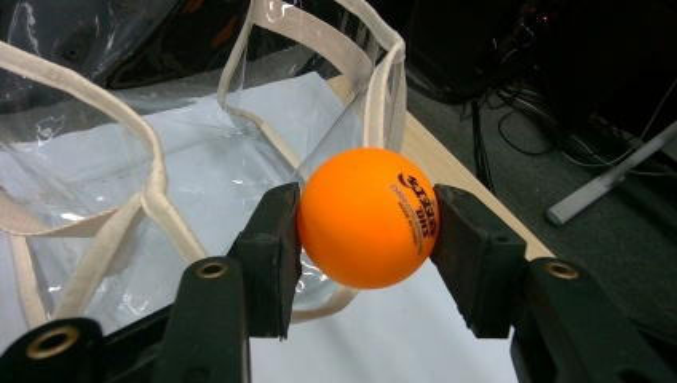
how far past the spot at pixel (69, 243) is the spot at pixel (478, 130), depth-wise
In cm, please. Around 118.5 centimetres deeper.
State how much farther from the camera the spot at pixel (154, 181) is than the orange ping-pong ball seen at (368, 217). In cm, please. About 5.3 centimetres.
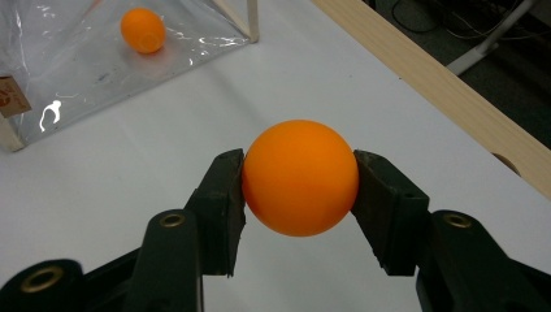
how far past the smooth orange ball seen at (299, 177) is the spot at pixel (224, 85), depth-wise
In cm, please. Around 20.7 centimetres deeper.
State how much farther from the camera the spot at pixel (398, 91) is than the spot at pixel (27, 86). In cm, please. About 5.8 centimetres.
